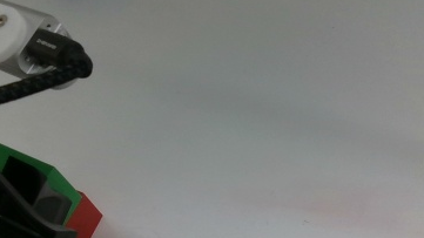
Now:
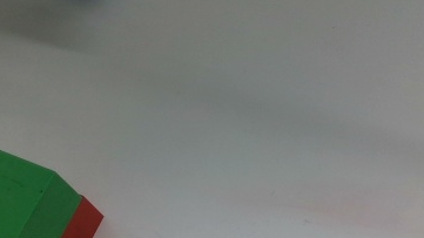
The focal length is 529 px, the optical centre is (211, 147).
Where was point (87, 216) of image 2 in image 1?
[86, 214]
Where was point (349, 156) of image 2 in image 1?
[349, 155]
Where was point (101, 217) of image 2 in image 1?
[100, 216]
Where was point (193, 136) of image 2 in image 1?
[192, 135]
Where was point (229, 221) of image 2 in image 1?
[228, 219]
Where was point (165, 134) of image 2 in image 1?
[164, 132]
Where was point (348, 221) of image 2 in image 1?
[347, 220]
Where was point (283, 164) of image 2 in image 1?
[283, 163]
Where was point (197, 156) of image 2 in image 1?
[197, 155]
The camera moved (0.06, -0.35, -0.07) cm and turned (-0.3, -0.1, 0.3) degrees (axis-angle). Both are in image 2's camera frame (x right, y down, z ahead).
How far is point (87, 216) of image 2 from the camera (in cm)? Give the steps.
Same point in image 1: (86, 214)
Lens distortion: small
Corrected for the turn = (86, 214) rotated by (0.3, 0.1, -0.3) degrees = (87, 212)
Disparity in y = 212 - 216 = -4 px, too small to triangulate
Depth ≈ 37.9 cm
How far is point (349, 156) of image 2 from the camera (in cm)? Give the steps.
Same point in image 1: (349, 155)
Lens distortion: small
Corrected for the turn = (349, 155) rotated by (0.3, 0.1, -0.3) degrees = (350, 152)
Disparity in y = 152 - 156 = -4 px, too small to triangulate
Depth ≈ 41.1 cm
